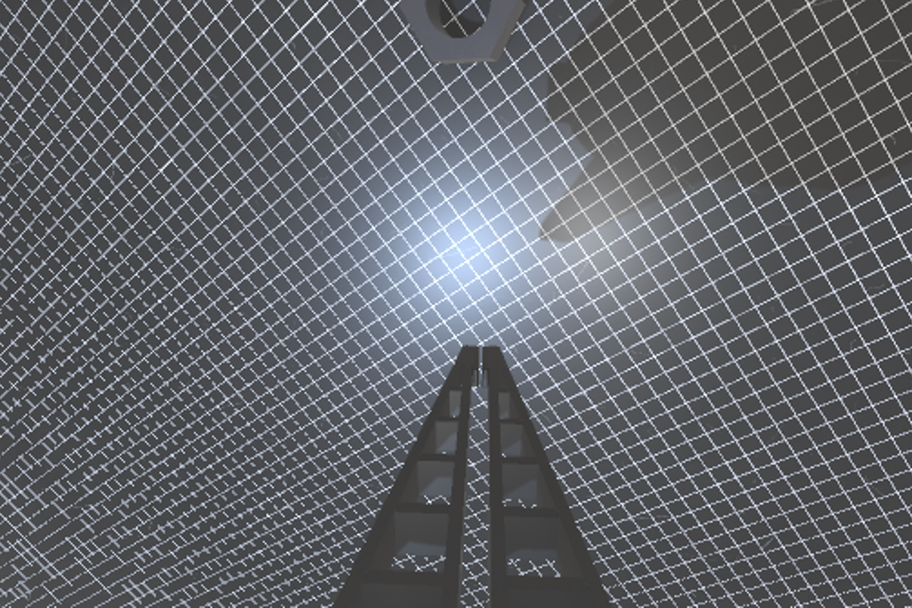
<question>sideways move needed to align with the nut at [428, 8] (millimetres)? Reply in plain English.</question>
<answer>Laterally, the nut at [428, 8] lies away from the gripper tips by 21 mm left.</answer>
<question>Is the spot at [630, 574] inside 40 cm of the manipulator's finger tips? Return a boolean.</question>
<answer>true</answer>
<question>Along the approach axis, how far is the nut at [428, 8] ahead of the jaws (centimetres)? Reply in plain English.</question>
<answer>Moving straight along its axis, the tool tip reaches the level of the nut at [428, 8] after 5.7 cm.</answer>
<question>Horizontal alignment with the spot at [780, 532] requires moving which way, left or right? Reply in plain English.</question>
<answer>To line up with the spot at [780, 532], the gripper must shift right.</answer>
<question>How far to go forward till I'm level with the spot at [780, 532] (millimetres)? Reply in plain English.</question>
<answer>The remaining forward travel before the fingers are even with the spot at [780, 532] is 55 mm.</answer>
